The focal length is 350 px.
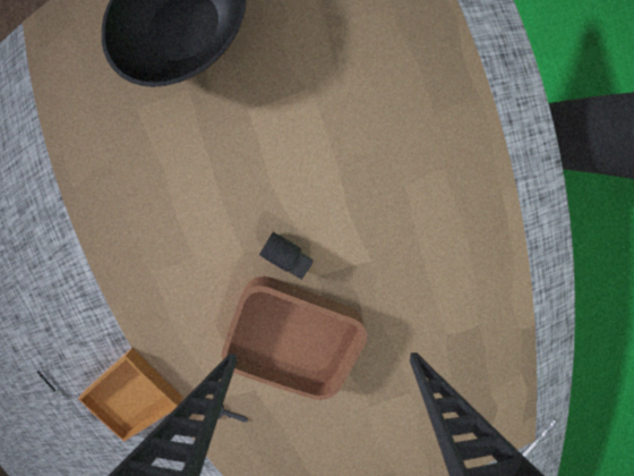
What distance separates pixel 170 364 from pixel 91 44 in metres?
0.27

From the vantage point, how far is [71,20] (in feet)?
0.63

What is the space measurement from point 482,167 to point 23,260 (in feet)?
1.30

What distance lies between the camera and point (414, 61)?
21.1 cm

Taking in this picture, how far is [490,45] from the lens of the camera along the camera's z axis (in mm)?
208

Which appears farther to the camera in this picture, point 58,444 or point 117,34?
point 58,444

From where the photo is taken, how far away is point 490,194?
23.4cm

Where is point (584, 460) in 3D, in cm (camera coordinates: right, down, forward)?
(75.5, 63.1, 62.6)

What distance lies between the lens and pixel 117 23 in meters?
0.18

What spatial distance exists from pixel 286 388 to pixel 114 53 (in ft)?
0.88

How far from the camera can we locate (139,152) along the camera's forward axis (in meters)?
0.22

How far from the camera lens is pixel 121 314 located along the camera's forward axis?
251 millimetres

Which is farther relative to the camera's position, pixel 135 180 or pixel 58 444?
pixel 58 444

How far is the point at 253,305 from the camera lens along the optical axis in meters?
0.25

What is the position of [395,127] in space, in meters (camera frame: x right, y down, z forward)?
(0.053, -0.075, 0.222)

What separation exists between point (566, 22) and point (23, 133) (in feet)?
2.39
